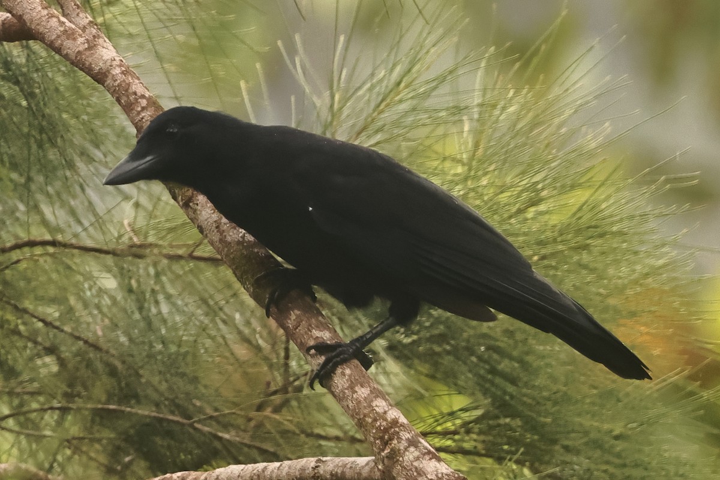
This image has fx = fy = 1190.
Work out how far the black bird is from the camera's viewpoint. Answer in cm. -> 78.7 cm.
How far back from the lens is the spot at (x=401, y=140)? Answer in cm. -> 85.4 cm.
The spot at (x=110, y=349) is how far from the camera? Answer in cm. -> 75.6 cm.
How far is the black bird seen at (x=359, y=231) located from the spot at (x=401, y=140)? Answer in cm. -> 9.9 cm.
